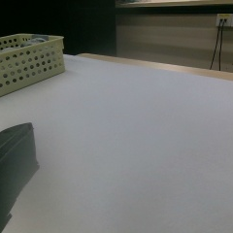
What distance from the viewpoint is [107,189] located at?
0.676 ft

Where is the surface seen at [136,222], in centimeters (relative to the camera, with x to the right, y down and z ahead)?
(1.7, 8.8, 17.4)

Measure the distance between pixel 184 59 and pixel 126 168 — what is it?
144.0cm

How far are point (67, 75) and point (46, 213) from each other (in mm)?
365

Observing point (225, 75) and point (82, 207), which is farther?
point (225, 75)

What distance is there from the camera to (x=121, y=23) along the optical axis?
5.459ft

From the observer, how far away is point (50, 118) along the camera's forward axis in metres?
0.332

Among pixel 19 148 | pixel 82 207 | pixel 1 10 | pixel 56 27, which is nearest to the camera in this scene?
pixel 19 148

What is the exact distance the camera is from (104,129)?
11.56 inches

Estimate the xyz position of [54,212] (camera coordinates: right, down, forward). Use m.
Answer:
(-0.055, 0.086, 0.189)

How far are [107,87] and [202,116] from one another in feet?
0.629

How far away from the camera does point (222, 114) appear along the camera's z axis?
29.8 centimetres

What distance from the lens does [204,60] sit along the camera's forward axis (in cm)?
143.0

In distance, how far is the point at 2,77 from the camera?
0.408m

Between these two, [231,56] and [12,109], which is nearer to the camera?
[12,109]

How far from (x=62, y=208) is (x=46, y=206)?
0.017 metres

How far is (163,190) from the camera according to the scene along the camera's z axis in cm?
19.8

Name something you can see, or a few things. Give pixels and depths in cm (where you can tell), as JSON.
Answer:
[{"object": "wall socket", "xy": [232, 19], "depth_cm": 123.4}, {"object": "wooden strip", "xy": [213, 75]}]
